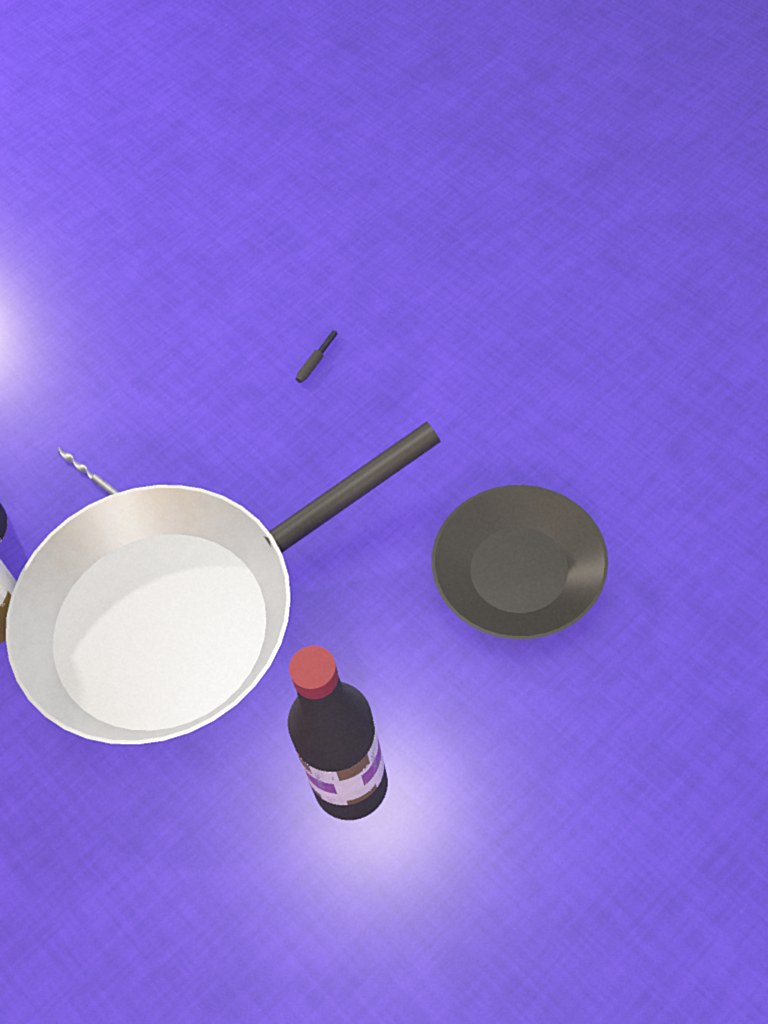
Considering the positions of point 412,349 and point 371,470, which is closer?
point 371,470

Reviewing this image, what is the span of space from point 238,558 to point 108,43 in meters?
0.733

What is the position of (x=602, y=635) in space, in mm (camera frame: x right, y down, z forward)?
(183, 103, 1051)

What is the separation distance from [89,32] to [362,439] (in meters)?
0.690

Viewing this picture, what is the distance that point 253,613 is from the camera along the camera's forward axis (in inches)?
42.70

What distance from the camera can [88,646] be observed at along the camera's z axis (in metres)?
1.082

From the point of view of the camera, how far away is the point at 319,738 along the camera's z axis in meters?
0.856

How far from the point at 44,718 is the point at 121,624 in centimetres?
10.1

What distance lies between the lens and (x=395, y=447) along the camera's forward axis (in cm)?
108.2

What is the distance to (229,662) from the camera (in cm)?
106.3

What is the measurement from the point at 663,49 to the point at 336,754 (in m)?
0.937

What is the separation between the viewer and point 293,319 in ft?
4.110

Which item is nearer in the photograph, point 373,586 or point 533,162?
point 373,586

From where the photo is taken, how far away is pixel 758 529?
42.89 inches

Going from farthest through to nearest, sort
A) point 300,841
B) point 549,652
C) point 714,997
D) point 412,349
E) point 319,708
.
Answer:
point 412,349 → point 549,652 → point 300,841 → point 714,997 → point 319,708

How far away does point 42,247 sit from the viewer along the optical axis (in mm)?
1331

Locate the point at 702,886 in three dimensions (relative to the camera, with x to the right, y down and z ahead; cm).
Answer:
(23.8, 28.0, 94.1)
